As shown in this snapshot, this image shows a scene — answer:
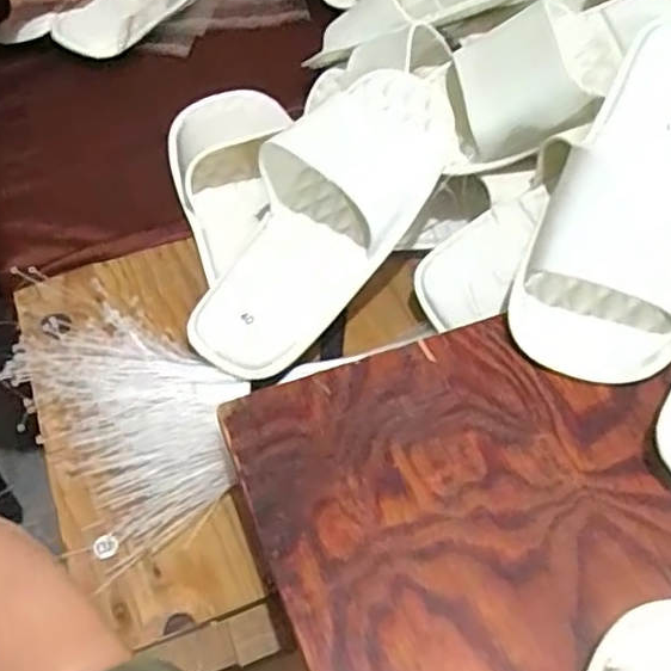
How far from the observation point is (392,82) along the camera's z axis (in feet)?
1.788

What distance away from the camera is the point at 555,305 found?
437mm

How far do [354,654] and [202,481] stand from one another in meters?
0.136

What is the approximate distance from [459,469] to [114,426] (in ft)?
0.662

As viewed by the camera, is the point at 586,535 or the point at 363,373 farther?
the point at 363,373

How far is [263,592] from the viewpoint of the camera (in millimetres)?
402

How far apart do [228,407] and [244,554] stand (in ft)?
0.267

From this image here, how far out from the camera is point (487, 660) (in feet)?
1.097

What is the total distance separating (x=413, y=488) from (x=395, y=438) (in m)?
0.030

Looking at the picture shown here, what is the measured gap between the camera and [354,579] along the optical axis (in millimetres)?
353

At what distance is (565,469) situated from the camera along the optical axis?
0.393m

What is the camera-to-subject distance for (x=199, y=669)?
15.09 inches

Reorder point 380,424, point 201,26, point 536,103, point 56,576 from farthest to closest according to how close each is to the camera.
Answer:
point 201,26, point 536,103, point 380,424, point 56,576

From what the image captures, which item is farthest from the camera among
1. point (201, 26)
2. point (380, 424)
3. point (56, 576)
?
point (201, 26)

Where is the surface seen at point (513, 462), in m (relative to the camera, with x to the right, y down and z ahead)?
(0.094, 0.067, 0.394)

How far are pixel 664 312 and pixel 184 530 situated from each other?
0.988ft

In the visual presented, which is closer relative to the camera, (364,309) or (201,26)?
(364,309)

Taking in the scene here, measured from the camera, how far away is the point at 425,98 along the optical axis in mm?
534

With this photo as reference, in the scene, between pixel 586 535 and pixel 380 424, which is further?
pixel 380 424

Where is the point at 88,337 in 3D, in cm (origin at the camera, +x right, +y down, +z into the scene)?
(-16.2, 0.1, 47.9)

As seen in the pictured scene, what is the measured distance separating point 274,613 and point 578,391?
0.209 meters

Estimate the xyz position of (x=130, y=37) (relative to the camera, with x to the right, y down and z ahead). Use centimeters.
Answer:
(-20.0, -29.1, 69.6)

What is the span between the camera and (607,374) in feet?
1.400
